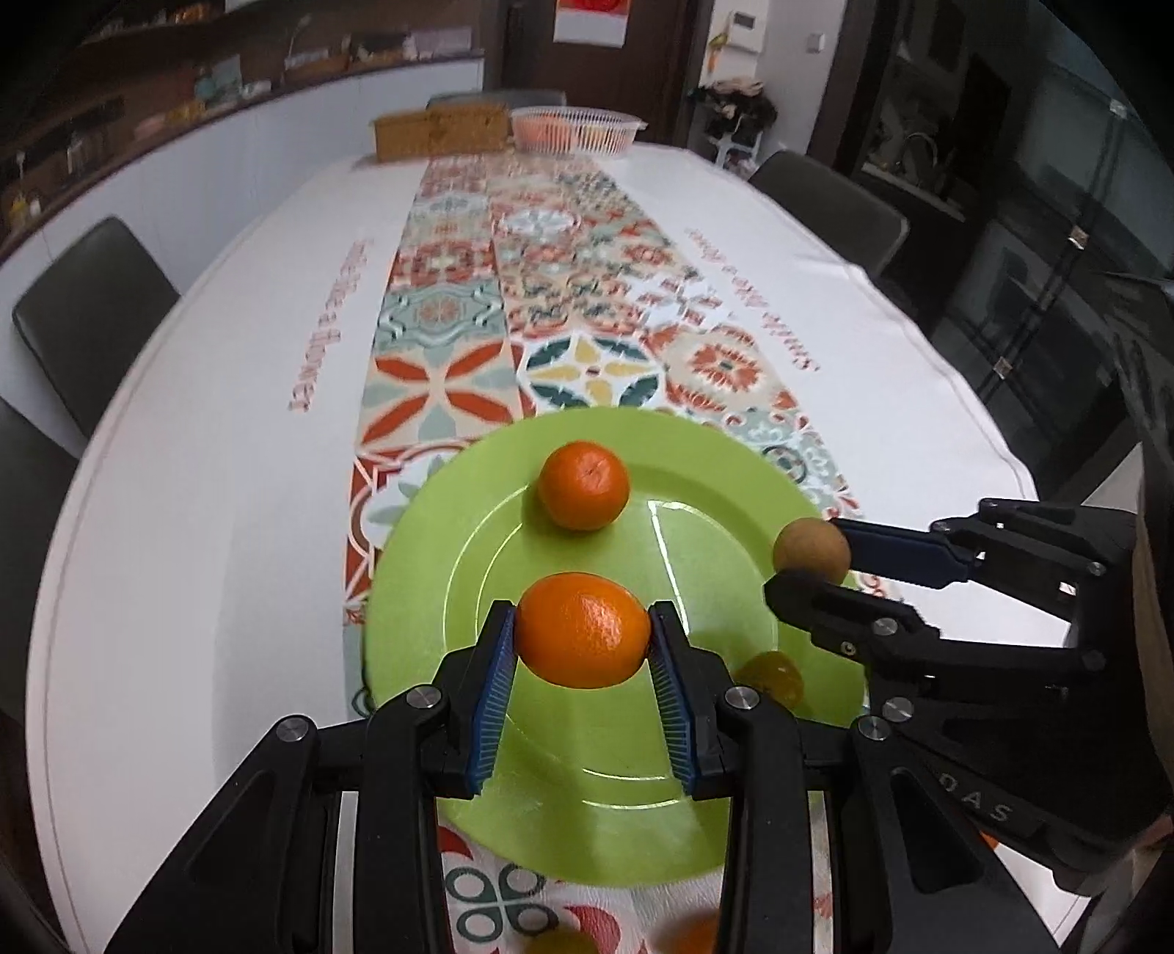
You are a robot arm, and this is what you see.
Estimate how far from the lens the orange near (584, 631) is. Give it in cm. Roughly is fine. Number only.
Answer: 10
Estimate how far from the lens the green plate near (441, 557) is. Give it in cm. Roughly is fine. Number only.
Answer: 19
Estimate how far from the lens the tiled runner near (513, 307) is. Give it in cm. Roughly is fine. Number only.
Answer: 33
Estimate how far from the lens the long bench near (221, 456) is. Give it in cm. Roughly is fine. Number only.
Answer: 23
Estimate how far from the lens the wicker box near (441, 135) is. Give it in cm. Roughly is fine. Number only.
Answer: 61
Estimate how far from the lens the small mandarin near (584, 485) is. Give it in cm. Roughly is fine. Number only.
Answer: 19
